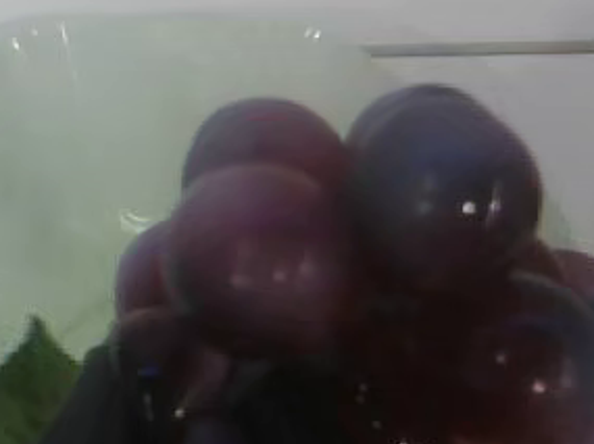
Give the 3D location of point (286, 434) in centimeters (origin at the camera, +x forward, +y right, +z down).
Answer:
(9.7, -0.1, 2.0)

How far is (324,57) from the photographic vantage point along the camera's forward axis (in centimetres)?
30.4

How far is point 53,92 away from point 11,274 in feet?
0.18

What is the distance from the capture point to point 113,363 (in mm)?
111

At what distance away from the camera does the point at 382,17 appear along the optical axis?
1.155 feet

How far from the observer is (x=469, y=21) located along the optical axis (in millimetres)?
355

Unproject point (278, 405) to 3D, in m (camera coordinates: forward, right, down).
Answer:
(0.104, -0.002, 0.018)

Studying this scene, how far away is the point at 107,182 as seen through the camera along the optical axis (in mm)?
297

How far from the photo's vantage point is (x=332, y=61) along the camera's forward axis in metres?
0.30

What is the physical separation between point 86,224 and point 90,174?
0.053ft

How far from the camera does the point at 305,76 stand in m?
0.30

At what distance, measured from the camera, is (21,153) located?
281 mm

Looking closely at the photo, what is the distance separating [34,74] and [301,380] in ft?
0.65

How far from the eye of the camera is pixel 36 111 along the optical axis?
28.1cm

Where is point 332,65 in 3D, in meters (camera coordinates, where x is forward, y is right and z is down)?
(0.303, 0.010, -0.046)

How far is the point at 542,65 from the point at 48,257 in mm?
175
